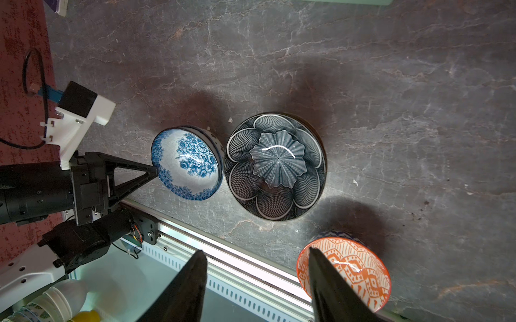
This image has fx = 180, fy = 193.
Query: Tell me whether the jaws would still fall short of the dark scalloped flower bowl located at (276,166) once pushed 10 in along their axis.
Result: No
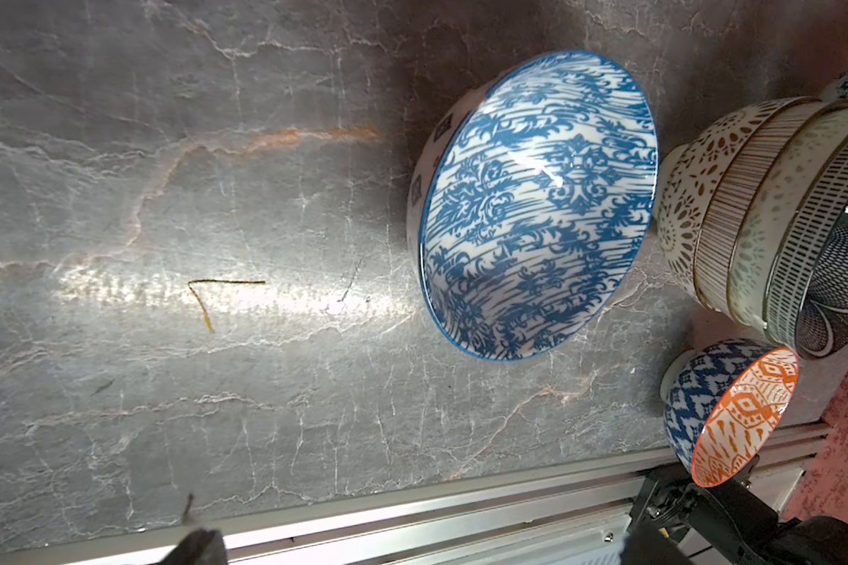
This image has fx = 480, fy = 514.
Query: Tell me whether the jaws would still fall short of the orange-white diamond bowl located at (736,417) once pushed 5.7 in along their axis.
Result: Yes
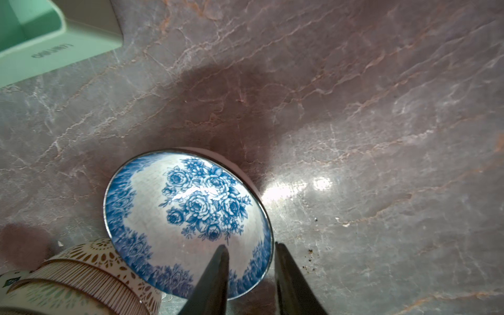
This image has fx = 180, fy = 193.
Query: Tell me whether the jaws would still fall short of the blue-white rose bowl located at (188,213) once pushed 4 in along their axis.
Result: No
